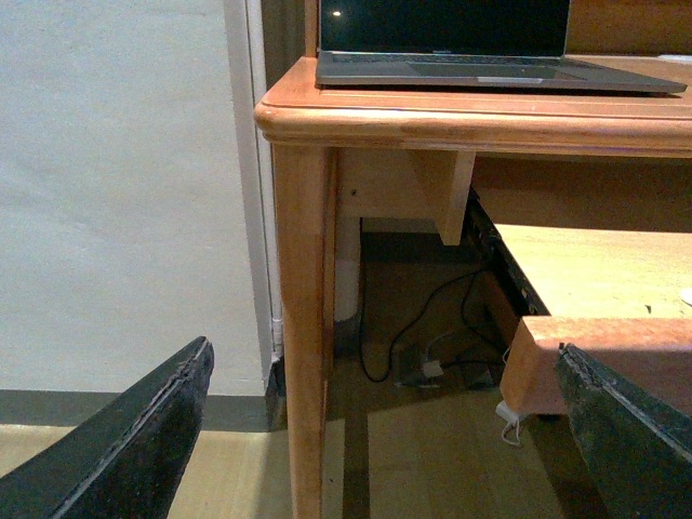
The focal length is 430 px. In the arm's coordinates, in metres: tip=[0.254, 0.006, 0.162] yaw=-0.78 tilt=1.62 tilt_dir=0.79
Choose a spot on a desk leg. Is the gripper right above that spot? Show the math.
Desk leg: at (304, 186)
Going straight down, the gripper lands: below the image
Gap right in the image ~ -0.038 m
Gap up in the image ~ 0.235 m
Image right, in the arm's axes = (cos(yaw), sin(yaw)) = (cos(-0.78), sin(-0.78)) = (0.711, -0.703)
Image up, in the arm's axes = (-sin(yaw), cos(yaw)) = (0.703, 0.711)
Move = gap right * image right + gap up * image up = -0.038 * (0.711, -0.703) + 0.235 * (0.703, 0.711) = (0.138, 0.194) m
Target = tip + move = (0.254, 0.006) + (0.138, 0.194) = (0.392, 0.200) m
Distance to move = sqrt(0.138**2 + 0.194**2) = 0.238 m
Lined up (within 0.02 m)? 0.238 >= 0.02, so no
